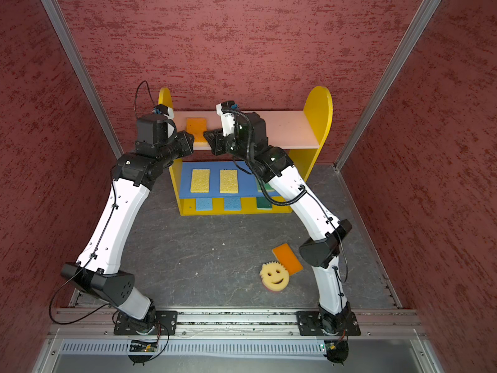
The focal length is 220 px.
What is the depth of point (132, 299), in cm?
55.5
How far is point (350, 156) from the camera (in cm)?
118.3
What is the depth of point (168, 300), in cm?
80.3
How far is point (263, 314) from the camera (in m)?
0.783
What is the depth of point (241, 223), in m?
1.008
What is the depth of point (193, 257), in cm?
90.3
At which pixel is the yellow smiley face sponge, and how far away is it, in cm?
(273, 276), 82.6 cm
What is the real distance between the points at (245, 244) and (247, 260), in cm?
6.6
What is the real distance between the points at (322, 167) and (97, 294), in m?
1.165
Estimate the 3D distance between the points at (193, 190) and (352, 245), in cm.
70.1
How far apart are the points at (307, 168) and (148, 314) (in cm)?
70.2
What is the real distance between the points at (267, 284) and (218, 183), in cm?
42.9
